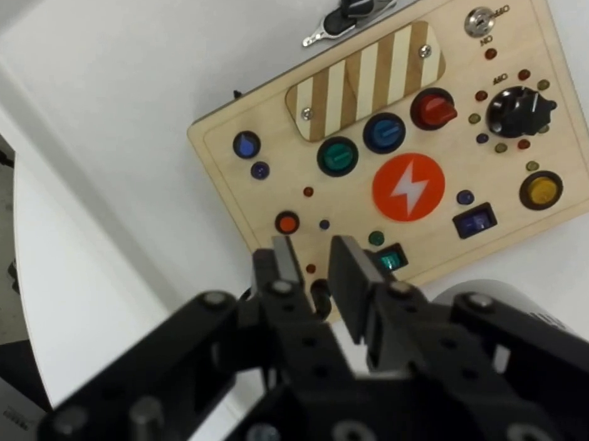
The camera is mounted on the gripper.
A gripper closing on the orange disc at x=408, y=179 needs an opening of about 0.038m.
The depth of the small red button at x=436, y=108 is 0.235m.
